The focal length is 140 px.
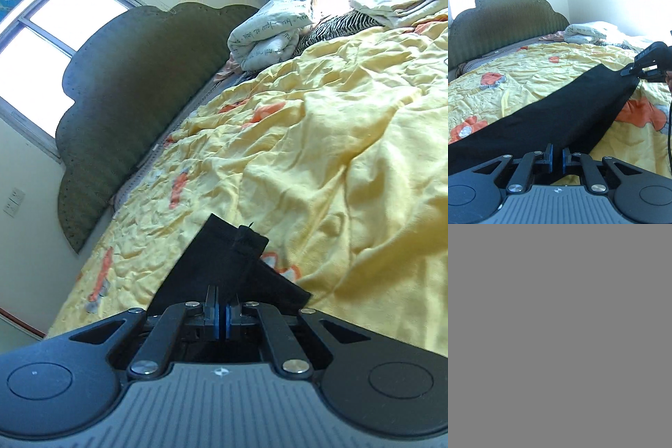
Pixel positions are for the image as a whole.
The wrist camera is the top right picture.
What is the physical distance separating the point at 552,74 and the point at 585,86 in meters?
0.134

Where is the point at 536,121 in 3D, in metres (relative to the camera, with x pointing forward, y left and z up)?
(0.240, 0.041, -0.016)

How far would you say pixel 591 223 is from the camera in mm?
39

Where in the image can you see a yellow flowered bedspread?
(528, 75)

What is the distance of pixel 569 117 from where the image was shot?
237 mm

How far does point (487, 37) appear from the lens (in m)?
1.192

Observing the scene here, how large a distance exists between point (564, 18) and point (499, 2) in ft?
3.558

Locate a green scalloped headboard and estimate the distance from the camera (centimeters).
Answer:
(496, 30), 123.3 centimeters

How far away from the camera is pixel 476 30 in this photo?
42.00 inches

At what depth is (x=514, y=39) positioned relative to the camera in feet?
4.744

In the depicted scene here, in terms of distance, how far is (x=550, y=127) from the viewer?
22.3cm

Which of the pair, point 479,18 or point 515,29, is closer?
point 479,18

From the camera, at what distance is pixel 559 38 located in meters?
1.120

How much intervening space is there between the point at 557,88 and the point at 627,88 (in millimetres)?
163

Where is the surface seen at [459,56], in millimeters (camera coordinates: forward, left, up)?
(1050, 971, 545)

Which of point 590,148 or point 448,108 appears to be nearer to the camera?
point 590,148

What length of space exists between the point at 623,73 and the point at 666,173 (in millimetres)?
255

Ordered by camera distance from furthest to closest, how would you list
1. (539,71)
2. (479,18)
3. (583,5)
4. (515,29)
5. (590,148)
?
(583,5) → (515,29) → (479,18) → (539,71) → (590,148)

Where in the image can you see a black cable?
[670, 123]

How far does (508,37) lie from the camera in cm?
137.8

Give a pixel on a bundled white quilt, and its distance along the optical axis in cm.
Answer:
(585, 33), 89.6 cm
